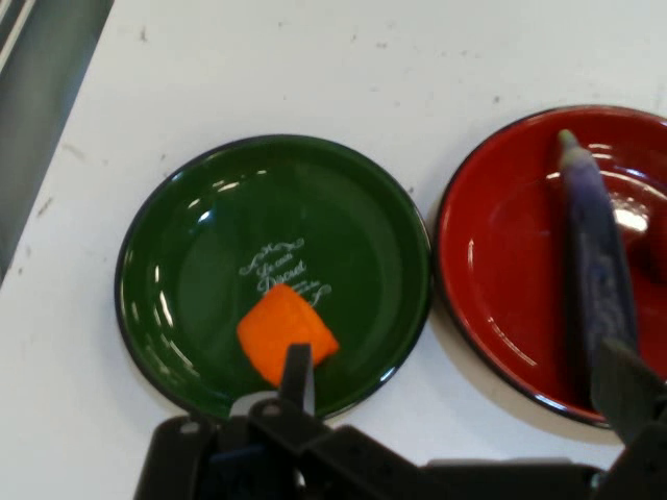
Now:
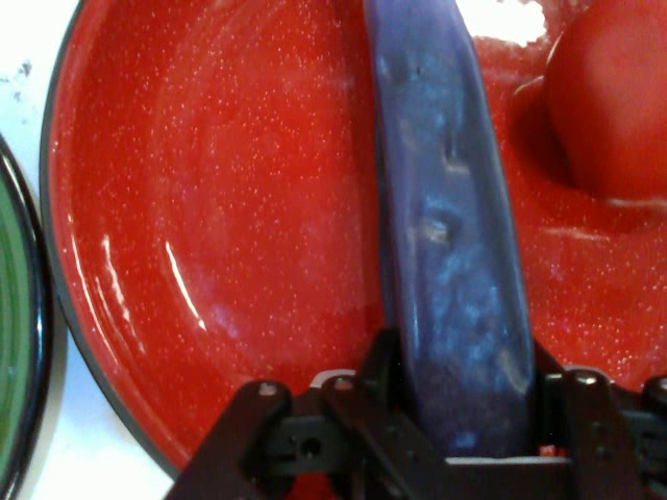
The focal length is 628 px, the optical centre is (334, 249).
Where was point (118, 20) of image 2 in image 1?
[471, 172]
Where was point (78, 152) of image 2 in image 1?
[450, 219]
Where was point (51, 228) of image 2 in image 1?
[440, 244]
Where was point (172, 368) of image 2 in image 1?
[474, 312]
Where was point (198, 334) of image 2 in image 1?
[483, 303]
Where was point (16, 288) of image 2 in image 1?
[422, 266]
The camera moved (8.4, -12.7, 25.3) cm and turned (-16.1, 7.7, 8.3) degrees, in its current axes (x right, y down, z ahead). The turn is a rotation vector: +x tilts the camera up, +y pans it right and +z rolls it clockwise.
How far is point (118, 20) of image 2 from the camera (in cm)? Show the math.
Same point in image 1: (471, 172)
Lens distortion: small
Without the rotation = (471, 172) rotated by (16.1, -7.7, -8.3) degrees = (365, -30)
Disparity in x = 365 - 118 = 247 px
Pixels from centre = 365 - 334 = 31 px
Depth = (focal length · move right - pixels from centre · move ahead) / disparity = (628 · 8.4 - 31 · 25.3) / 247 = (5275.2 - 784.3) / 247 = 4490.9 / 247 = 18.2 cm
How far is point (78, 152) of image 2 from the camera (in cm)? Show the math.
Same point in image 1: (450, 219)
Lens distortion: small
Without the rotation = (450, 219) rotated by (16.1, -7.7, -8.3) degrees = (349, 26)
Disparity in x = 349 - 78 = 271 px
Pixels from centre = 349 - 334 = 15 px
Depth = (focal length · move right - pixels from centre · move ahead) / disparity = (628 · 8.4 - 15 · 25.3) / 271 = (5275.2 - 379.5) / 271 = 4895.7 / 271 = 18.1 cm
